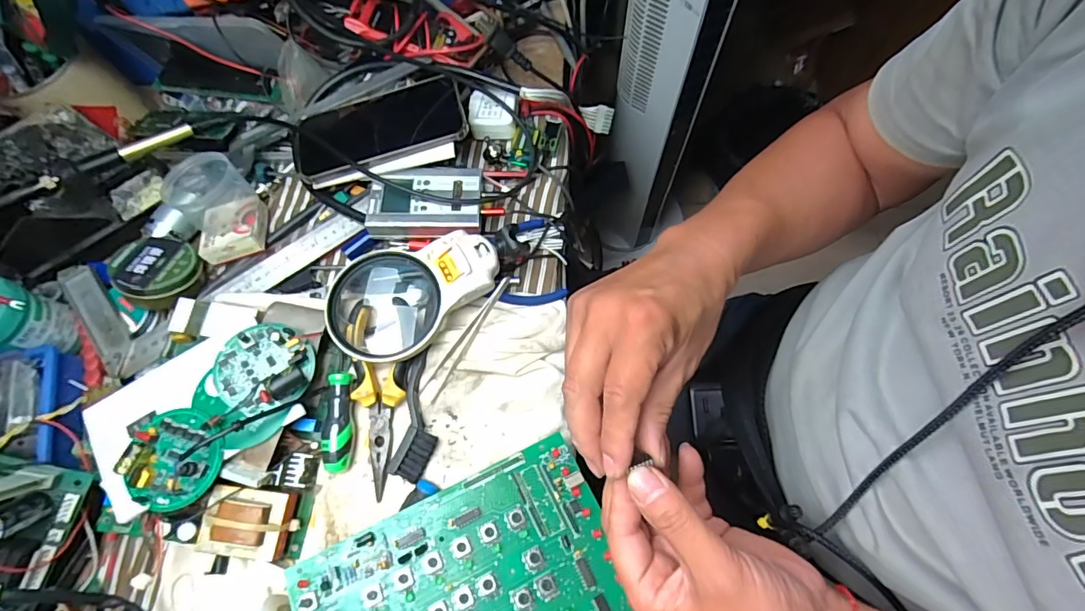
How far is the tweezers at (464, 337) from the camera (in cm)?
42.5
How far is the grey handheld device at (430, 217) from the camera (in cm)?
47.6
